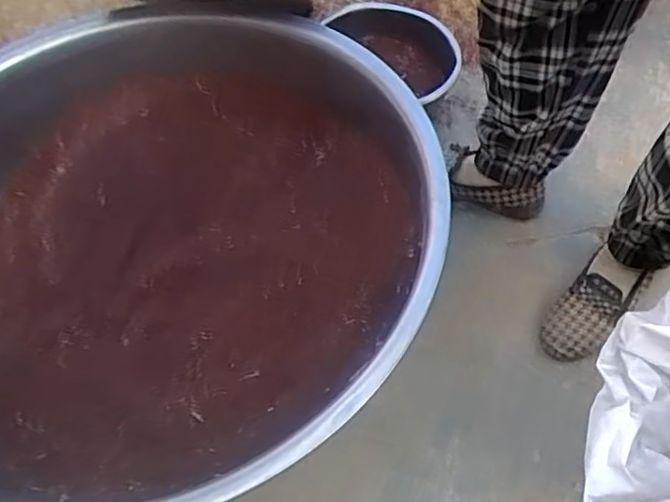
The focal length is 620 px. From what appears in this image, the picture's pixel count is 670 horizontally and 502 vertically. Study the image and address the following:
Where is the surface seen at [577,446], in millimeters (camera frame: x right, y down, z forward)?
(310, 249, 729)

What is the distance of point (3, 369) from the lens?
0.831 metres

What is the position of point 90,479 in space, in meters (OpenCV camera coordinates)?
(-0.265, 0.260, 0.739)

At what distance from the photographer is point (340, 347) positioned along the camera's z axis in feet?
2.442

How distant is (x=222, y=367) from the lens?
2.432 ft

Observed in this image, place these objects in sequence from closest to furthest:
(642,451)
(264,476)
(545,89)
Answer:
1. (642,451)
2. (264,476)
3. (545,89)

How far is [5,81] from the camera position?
0.925m

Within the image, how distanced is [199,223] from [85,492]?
350mm

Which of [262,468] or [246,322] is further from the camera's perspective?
[246,322]

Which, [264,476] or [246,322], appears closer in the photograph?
[264,476]

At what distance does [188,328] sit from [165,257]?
111 mm

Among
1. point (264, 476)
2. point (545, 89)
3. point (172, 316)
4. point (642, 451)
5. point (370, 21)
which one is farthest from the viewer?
point (370, 21)

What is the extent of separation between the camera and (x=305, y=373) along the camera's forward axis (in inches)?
28.94

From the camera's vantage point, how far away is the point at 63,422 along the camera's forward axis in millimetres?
793

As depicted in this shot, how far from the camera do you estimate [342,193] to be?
2.850ft

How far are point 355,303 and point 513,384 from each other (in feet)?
0.788

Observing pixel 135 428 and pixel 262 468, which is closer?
pixel 262 468

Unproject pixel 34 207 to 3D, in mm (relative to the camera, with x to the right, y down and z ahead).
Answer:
(-401, -53, 960)

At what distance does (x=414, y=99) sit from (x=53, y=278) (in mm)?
534

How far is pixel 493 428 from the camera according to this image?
0.762 m

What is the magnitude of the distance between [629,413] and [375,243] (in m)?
0.418

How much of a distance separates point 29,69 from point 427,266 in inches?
24.22

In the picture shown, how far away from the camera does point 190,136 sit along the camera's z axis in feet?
3.152
